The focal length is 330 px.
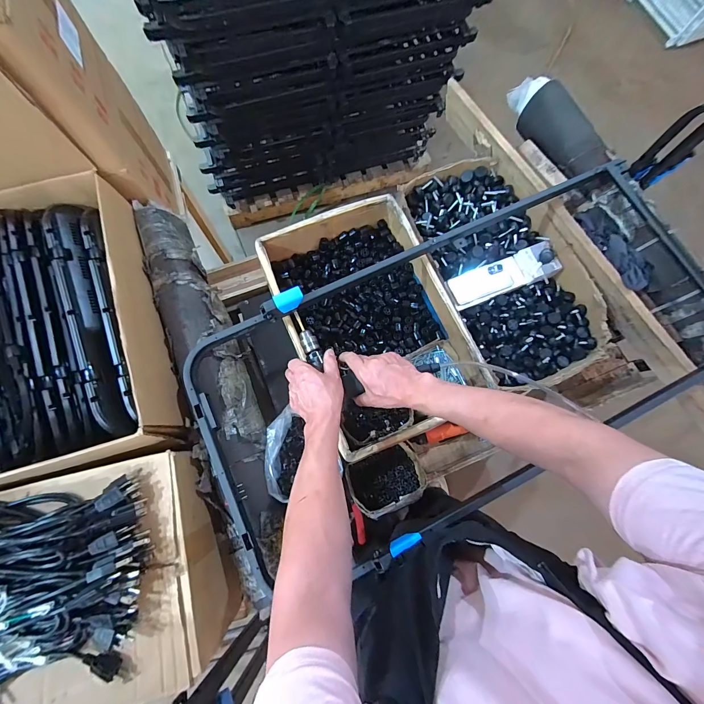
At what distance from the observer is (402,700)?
24.8cm

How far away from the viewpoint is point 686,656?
0.190m

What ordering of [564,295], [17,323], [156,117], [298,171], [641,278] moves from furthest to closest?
[156,117] → [298,171] → [564,295] → [641,278] → [17,323]

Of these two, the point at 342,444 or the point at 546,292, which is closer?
the point at 342,444

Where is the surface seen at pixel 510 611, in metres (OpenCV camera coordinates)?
(0.141, 0.231, 0.290)

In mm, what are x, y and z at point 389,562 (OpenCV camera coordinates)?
(58, 325, 504)

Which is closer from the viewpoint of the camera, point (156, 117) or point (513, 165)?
point (513, 165)

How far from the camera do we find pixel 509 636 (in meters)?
0.276

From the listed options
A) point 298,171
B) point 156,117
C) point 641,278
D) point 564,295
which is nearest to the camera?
point 641,278

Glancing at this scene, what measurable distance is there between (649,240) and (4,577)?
53.64 inches

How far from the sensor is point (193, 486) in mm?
591

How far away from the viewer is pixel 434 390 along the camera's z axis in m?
0.528

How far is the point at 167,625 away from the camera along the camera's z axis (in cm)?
50.3

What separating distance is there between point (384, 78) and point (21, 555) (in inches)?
84.29

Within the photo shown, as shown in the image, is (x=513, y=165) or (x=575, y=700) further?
(x=513, y=165)

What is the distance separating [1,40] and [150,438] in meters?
0.600

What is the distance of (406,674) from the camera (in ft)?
0.879

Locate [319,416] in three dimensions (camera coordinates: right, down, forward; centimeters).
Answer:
(-5.3, 10.6, 53.4)

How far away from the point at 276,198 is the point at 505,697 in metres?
1.819

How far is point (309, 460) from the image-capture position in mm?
484

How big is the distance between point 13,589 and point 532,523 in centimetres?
185.0

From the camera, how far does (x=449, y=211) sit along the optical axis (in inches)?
34.94

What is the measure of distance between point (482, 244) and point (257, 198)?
1233 mm
